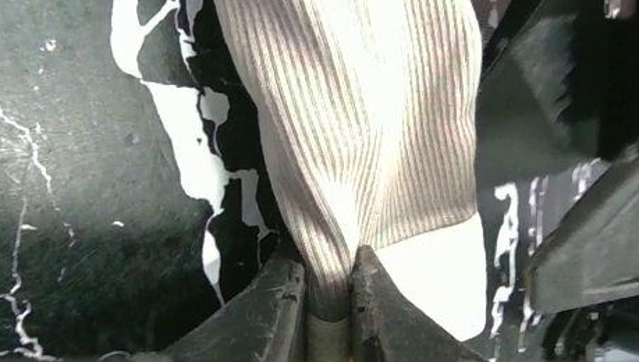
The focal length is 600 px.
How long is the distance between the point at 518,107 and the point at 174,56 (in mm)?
117

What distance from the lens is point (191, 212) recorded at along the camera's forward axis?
0.126 m

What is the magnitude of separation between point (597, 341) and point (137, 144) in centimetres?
38.3

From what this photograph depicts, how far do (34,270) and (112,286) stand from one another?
0.052 ft

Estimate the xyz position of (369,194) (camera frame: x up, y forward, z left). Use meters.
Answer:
(-0.003, 0.134, -0.011)

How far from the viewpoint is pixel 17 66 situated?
94 mm

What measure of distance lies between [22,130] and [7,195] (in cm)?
1.1

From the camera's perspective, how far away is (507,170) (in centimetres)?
19.6

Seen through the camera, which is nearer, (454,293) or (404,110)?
(404,110)

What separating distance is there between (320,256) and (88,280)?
4.5 centimetres

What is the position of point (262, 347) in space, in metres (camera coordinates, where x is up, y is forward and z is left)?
(-0.023, 0.083, 0.008)

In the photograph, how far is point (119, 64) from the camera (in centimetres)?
10.8

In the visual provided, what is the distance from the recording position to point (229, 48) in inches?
4.64

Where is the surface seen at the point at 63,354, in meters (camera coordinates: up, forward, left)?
(-0.031, 0.108, 0.046)

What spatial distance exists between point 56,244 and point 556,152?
0.160 meters

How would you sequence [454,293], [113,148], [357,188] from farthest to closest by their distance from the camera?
[454,293], [357,188], [113,148]

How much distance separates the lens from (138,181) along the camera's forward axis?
115 millimetres

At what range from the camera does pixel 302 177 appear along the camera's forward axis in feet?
0.394

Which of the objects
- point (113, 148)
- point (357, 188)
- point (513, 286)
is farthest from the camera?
point (513, 286)

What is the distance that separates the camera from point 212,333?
0.088 meters

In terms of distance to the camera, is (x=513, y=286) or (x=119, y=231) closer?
(x=119, y=231)

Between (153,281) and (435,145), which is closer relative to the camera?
(153,281)

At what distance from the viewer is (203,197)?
0.418 feet
